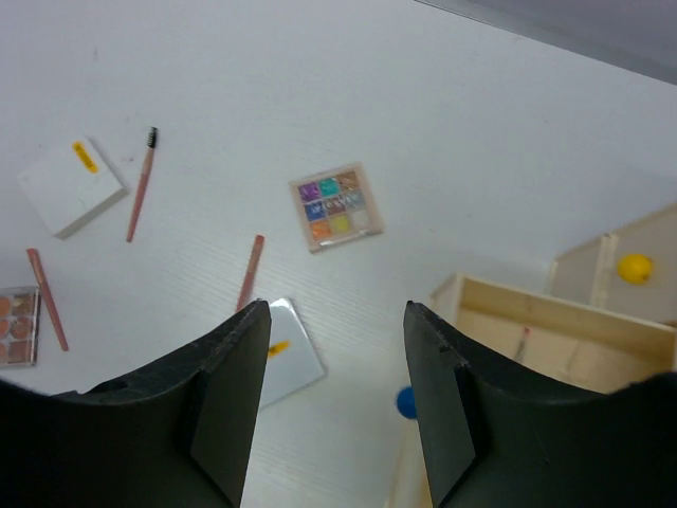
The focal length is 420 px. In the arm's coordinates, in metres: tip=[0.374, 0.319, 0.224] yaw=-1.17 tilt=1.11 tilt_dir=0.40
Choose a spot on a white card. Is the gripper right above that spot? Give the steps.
White card: pixel (286, 360)
Where the gripper would land: (339, 341)
Gap right in the image ≈ -0.046 m
Gap up in the image ≈ -0.016 m
Image right, in the arm's axes = (cos(yaw), sin(yaw)) = (cos(-1.17), sin(-1.17)) = (0.390, -0.921)
Image up, in the arm's axes = (-sin(yaw), cos(yaw)) = (0.921, 0.390)
Move = gap right × image right + gap up × image up = -0.046 × (0.390, -0.921) + (-0.016) × (0.921, 0.390) = (-0.033, 0.036) m
Target = tip + move = (0.374, 0.319) + (-0.033, 0.036) = (0.341, 0.355) m
Length of the move = √((-0.033)² + 0.036²) = 0.049 m
Lined up (within 0.02 m)? 0.049 ≥ 0.02, so no
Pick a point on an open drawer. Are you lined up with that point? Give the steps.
Open drawer: pixel (561, 339)
Where the gripper would land: (339, 341)
Gap right in the image ≈ 0.150 m
Gap up in the image ≈ -0.004 m
Image right, in the arm's axes = (cos(yaw), sin(yaw)) = (cos(-1.17), sin(-1.17)) = (0.390, -0.921)
Image up, in the arm's axes = (-sin(yaw), cos(yaw)) = (0.921, 0.390)
Move = gap right × image right + gap up × image up = 0.150 × (0.390, -0.921) + (-0.004) × (0.921, 0.390) = (0.055, -0.140) m
Target = tip + move = (0.374, 0.319) + (0.055, -0.140) = (0.429, 0.179) m
Length of the move = √(0.055² + (-0.140)²) = 0.150 m
Lined up (within 0.02 m)? 0.150 ≥ 0.02, so no
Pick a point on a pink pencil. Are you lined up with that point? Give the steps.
Pink pencil: pixel (250, 273)
Where the gripper would land: (339, 341)
Gap right in the image ≈ -0.081 m
Gap up in the image ≈ 0.060 m
Image right, in the arm's axes = (cos(yaw), sin(yaw)) = (cos(-1.17), sin(-1.17)) = (0.390, -0.921)
Image up, in the arm's axes = (-sin(yaw), cos(yaw)) = (0.921, 0.390)
Move = gap right × image right + gap up × image up = -0.081 × (0.390, -0.921) + 0.060 × (0.921, 0.390) = (0.024, 0.098) m
Target = tip + move = (0.374, 0.319) + (0.024, 0.098) = (0.398, 0.417) m
Length of the move = √(0.024² + 0.098²) = 0.101 m
Lined up (within 0.02 m)? 0.101 ≥ 0.02, so no
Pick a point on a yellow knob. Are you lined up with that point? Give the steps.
Yellow knob: pixel (636, 266)
Where the gripper would land: (339, 341)
Gap right in the image ≈ 0.184 m
Gap up in the image ≈ 0.038 m
Image right, in the arm's axes = (cos(yaw), sin(yaw)) = (cos(-1.17), sin(-1.17)) = (0.390, -0.921)
Image up, in the arm's axes = (-sin(yaw), cos(yaw)) = (0.921, 0.390)
Move = gap right × image right + gap up × image up = 0.184 × (0.390, -0.921) + 0.038 × (0.921, 0.390) = (0.107, -0.155) m
Target = tip + move = (0.374, 0.319) + (0.107, -0.155) = (0.481, 0.164) m
Length of the move = √(0.107² + (-0.155)²) = 0.188 m
Lined up (within 0.02 m)? 0.188 ≥ 0.02, so no
